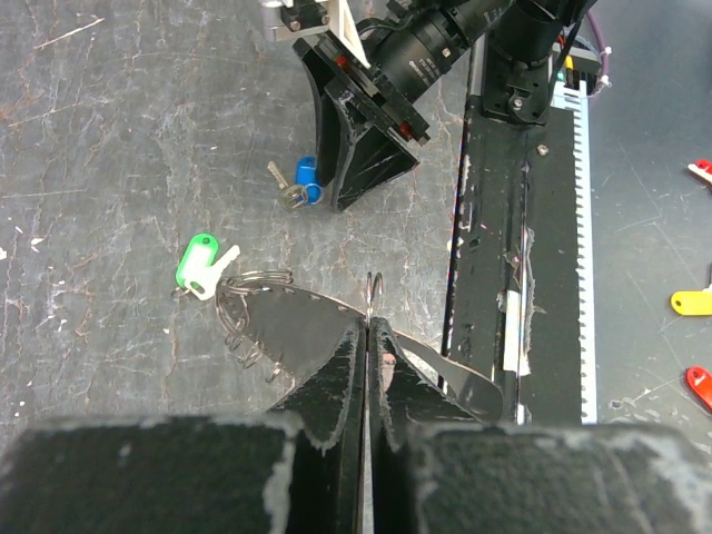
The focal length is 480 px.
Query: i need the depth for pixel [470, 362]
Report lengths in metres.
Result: Close to 0.383 m.
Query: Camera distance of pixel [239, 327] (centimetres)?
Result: About 37.4 cm.
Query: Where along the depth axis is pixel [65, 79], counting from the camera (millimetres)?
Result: Roughly 444 mm from the viewpoint.
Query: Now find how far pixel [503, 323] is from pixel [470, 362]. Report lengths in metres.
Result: Just about 0.047 m.
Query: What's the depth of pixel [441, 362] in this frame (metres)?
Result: It's 0.378 m away.
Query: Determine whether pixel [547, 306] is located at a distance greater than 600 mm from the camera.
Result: no
